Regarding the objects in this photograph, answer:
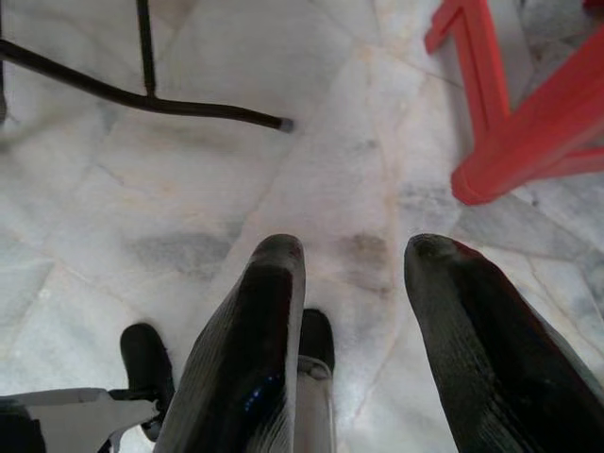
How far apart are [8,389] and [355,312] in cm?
61.8

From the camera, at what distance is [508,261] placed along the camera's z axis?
64.9 cm

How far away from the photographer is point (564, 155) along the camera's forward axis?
18.86 inches

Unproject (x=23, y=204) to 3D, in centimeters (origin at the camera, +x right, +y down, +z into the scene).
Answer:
(-53.1, -3.7, 71.7)

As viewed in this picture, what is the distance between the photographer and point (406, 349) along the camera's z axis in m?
0.63

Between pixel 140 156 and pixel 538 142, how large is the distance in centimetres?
64.2

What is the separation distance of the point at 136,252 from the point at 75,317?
156mm

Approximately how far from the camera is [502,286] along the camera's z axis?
6.9cm

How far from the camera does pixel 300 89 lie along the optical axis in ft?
2.35

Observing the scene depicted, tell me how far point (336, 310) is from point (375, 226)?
0.522 feet

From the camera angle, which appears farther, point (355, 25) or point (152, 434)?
point (355, 25)

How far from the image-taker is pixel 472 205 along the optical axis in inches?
25.94

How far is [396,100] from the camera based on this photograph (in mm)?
699

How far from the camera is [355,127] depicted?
696 millimetres

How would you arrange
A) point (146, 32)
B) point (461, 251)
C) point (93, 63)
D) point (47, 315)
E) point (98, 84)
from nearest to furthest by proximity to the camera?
point (461, 251), point (98, 84), point (146, 32), point (47, 315), point (93, 63)

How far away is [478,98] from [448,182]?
0.514 ft

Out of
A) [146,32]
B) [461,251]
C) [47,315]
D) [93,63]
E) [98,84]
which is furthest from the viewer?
[93,63]

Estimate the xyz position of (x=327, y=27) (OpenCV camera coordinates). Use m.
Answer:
(0.043, -0.377, 0.731)

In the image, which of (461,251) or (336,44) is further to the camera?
(336,44)

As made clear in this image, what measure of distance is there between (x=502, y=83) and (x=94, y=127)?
705 mm

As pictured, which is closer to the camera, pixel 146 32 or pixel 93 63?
pixel 146 32

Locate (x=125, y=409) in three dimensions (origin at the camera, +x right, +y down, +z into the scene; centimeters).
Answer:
(-23.6, 24.3, 50.0)

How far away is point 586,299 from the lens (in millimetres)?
638
